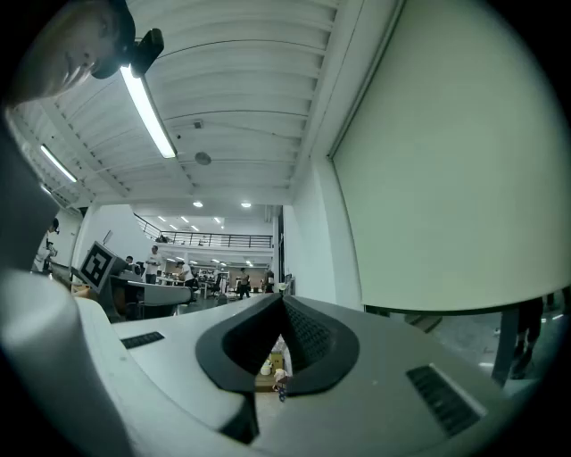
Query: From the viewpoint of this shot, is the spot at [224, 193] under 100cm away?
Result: no
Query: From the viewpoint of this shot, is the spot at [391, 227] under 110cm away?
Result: yes
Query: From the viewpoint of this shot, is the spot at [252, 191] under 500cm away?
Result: yes
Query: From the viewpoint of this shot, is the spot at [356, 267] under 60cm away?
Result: no
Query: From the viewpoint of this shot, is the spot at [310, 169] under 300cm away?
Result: yes
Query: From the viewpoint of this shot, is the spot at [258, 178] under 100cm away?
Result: no
